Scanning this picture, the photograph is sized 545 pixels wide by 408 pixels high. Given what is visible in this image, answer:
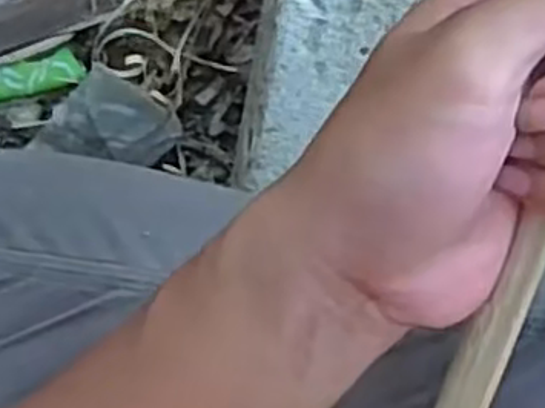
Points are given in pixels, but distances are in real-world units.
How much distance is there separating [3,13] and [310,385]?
0.343 m

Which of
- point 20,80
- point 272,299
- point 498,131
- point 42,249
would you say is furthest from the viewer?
point 20,80

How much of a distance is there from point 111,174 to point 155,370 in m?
0.132

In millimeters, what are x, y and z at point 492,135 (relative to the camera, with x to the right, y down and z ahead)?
(52, -16, 243)

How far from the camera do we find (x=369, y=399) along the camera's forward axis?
37.2 centimetres

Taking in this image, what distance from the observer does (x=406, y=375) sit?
36.6cm

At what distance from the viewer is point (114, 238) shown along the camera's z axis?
38.5cm

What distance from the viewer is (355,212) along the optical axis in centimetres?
25.7

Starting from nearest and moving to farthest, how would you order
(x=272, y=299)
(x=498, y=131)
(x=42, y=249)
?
(x=498, y=131), (x=272, y=299), (x=42, y=249)

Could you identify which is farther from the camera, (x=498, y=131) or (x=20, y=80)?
(x=20, y=80)

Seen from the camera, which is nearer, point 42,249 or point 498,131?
point 498,131

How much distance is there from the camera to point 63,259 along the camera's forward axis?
371 millimetres

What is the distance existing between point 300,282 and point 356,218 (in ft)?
0.098

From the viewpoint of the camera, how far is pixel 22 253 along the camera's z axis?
0.370 meters

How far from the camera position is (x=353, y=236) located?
26.1 cm

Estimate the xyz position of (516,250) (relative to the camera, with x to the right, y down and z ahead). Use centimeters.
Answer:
(6.6, 1.3, 28.1)

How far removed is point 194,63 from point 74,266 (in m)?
0.226

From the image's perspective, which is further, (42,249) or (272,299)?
(42,249)

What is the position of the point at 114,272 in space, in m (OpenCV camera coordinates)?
(-0.060, 0.026, 0.373)

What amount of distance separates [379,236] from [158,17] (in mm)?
331

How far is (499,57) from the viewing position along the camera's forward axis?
238mm

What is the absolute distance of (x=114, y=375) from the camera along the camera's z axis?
0.316 m

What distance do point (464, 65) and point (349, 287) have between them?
7.2 cm
